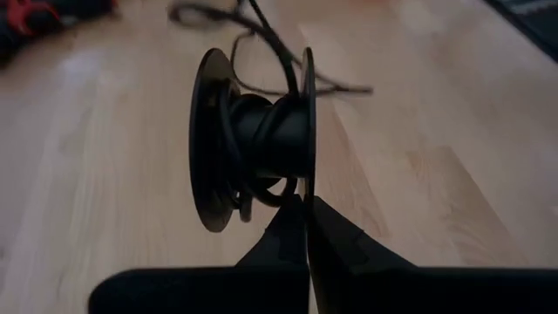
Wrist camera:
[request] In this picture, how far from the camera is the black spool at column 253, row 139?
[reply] 10.0 cm
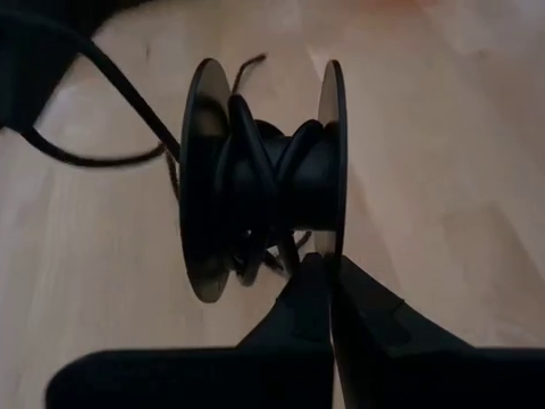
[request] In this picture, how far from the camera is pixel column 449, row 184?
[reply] 26.1 cm
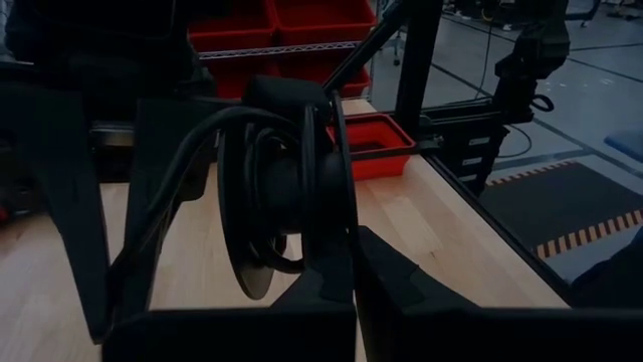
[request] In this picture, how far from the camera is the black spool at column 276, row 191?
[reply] 11.9 cm
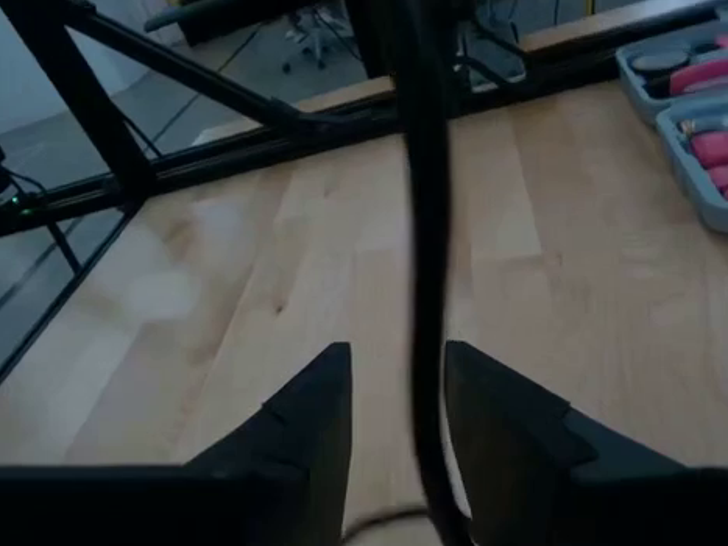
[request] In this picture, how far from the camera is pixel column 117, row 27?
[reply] 49.1 cm
